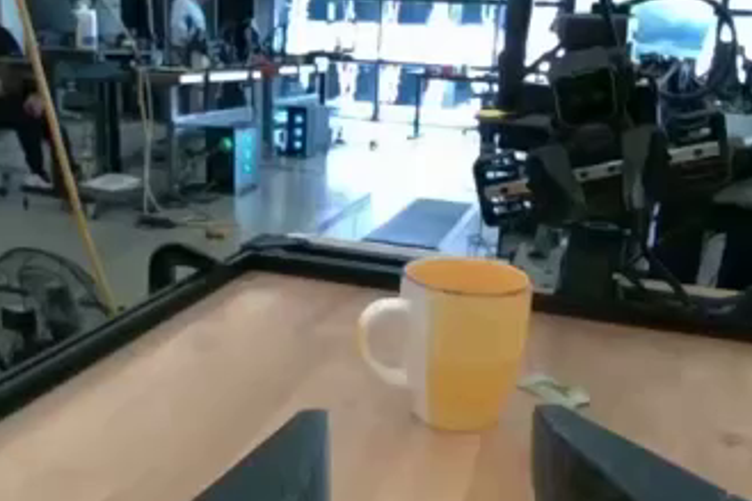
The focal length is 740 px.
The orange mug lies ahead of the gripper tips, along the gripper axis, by 34 cm.
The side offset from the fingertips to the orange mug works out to 5 cm right.
